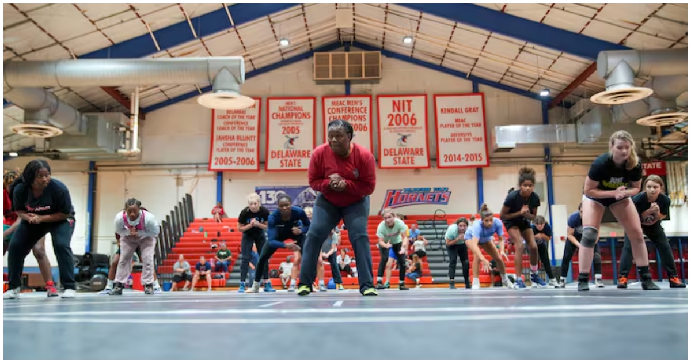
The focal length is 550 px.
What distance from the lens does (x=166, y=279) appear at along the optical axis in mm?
15320

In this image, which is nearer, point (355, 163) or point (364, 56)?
point (355, 163)

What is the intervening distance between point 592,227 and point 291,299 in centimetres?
278

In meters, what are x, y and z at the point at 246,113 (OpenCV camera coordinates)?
(-3.78, -2.61, 21.08)

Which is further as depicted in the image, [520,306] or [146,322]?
[520,306]

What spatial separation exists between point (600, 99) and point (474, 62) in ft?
25.4

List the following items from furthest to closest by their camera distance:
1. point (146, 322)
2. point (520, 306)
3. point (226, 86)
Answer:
point (226, 86) > point (520, 306) > point (146, 322)

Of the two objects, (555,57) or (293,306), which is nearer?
(293,306)

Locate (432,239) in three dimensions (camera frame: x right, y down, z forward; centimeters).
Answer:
(305, 204, 1920)

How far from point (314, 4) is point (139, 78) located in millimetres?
6934

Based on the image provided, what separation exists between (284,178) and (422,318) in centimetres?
1967

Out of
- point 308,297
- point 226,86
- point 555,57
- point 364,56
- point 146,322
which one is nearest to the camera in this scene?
point 146,322

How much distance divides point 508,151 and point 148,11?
13266mm

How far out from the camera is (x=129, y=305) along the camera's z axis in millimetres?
3574

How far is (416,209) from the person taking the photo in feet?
70.4

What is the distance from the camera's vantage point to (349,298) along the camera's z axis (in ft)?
13.3

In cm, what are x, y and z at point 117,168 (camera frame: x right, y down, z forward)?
(-911, -52, 2202)

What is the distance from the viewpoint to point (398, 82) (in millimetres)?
22047

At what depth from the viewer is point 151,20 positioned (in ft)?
48.4

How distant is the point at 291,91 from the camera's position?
22.0 metres

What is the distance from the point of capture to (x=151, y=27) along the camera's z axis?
1510cm

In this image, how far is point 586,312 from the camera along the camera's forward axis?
222cm

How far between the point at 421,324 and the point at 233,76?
39.3 feet
